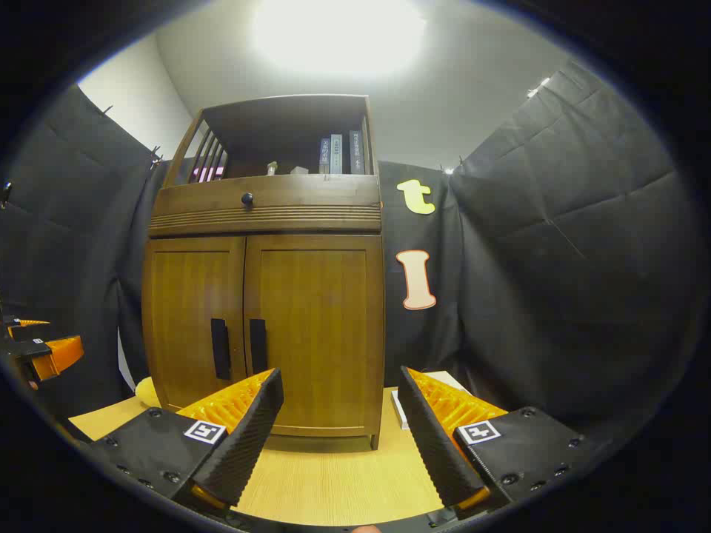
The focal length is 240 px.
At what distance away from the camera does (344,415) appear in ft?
1.337

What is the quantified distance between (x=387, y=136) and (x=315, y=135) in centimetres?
81.9

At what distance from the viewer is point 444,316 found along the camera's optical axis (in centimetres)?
110.1

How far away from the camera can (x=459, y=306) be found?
3.474 ft

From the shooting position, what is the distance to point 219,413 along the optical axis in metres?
0.076

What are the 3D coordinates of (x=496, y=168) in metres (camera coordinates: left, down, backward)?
(-0.665, -0.520, -0.881)

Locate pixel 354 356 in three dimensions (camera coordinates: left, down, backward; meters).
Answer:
(0.000, 0.195, -0.425)

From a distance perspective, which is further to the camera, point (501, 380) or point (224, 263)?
point (501, 380)

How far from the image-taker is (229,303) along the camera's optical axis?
0.426 m

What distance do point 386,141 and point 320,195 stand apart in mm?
1210

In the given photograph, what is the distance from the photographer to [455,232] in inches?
45.57

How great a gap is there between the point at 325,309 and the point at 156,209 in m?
0.522

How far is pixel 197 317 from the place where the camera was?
0.418m

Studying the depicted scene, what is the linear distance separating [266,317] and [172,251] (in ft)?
0.966

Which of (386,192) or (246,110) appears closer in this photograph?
(246,110)

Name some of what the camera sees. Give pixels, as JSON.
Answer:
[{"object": "pale wood-grain counter", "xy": [325, 481]}]

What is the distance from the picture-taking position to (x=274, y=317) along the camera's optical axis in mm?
427

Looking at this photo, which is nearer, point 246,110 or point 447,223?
point 246,110
